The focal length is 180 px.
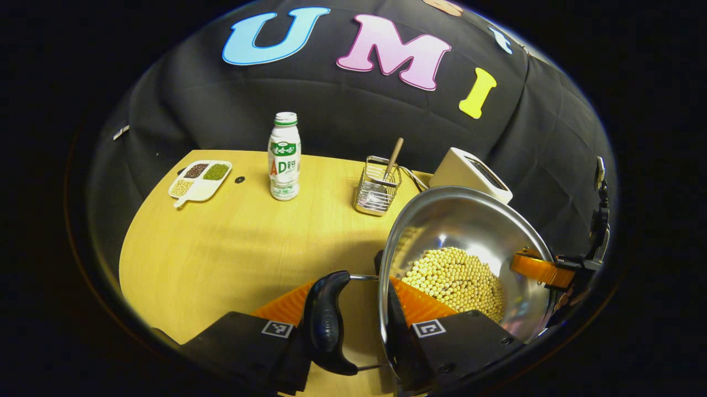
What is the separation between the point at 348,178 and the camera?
0.480 m

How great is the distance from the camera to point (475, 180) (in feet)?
1.109

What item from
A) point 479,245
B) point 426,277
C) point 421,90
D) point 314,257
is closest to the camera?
point 426,277

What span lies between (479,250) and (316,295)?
0.813ft

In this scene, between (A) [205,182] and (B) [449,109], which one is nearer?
(A) [205,182]

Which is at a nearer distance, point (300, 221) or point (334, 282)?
point (334, 282)

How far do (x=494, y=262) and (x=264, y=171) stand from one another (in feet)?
1.815

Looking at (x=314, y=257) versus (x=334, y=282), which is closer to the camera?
(x=334, y=282)

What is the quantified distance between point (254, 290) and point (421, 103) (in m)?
0.747

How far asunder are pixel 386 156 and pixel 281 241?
52.2cm

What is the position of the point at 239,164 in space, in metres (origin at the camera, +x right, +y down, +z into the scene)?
(-0.330, -0.124, 0.427)

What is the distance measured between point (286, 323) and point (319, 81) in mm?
619

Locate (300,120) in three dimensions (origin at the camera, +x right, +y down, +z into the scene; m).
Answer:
(-0.173, -0.304, 0.509)

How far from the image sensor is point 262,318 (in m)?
0.062

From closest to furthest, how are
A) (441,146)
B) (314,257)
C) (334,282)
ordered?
1. (334,282)
2. (314,257)
3. (441,146)

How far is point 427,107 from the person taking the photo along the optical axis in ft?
1.707

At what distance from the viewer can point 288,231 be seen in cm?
31.2

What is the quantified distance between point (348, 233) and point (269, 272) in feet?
0.550

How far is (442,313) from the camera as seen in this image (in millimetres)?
71

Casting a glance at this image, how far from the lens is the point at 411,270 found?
191 millimetres

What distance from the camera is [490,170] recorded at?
0.385 m

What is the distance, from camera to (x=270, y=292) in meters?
0.216

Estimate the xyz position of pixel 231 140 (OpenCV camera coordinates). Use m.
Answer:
(-0.423, -0.240, 0.475)
